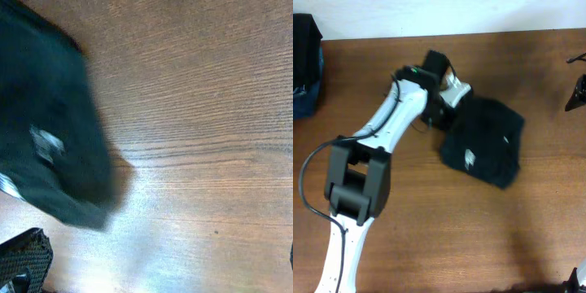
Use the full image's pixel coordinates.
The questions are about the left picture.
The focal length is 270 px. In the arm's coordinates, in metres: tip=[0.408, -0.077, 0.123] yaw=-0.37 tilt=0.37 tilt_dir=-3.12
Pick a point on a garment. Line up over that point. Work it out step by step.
Garment: at (2, 106)
Going straight down, the gripper lands at: (229, 104)
Gap right in the image ≈ -0.233 m
Gap up in the image ≈ -0.033 m
Image right, in the arm's axes = (cos(yaw), sin(yaw)) = (cos(-0.37), sin(-0.37)) = (0.932, -0.362)
Image up, in the arm's axes = (-sin(yaw), cos(yaw)) = (0.362, 0.932)
Move = gap right × image right + gap up × image up = -0.233 × (0.932, -0.362) + (-0.033) × (0.362, 0.932) = (-0.229, 0.054) m
Goal = tip + move = (0.408, -0.077) + (-0.229, 0.054) = (0.179, -0.023) m
Length of the move = √((-0.229)² + 0.054²) = 0.235 m
Lined up before the move (within 0.02 m)? 0.235 ≥ 0.02, so no
